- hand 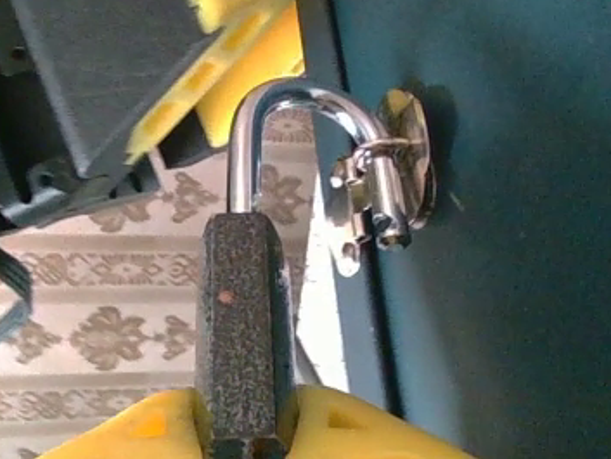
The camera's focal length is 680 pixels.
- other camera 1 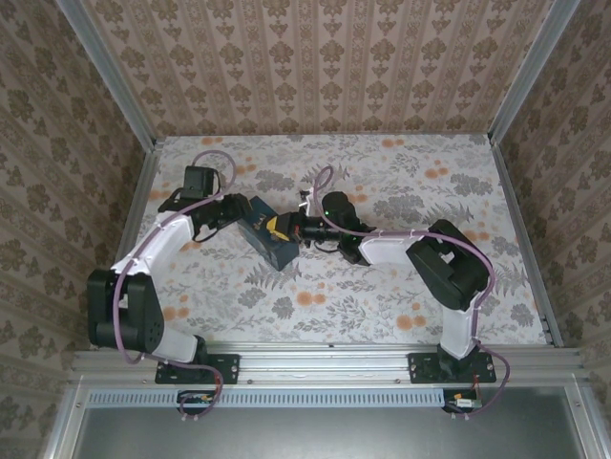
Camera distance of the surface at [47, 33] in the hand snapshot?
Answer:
114 mm
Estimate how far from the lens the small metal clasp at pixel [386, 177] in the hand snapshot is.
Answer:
127 mm
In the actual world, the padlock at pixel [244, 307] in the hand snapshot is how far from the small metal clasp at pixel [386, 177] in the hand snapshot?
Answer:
48 mm
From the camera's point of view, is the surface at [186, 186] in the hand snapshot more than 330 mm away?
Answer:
Yes
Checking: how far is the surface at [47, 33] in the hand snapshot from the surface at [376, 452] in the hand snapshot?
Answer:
88 mm
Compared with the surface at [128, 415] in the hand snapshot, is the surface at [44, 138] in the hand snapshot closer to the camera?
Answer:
No
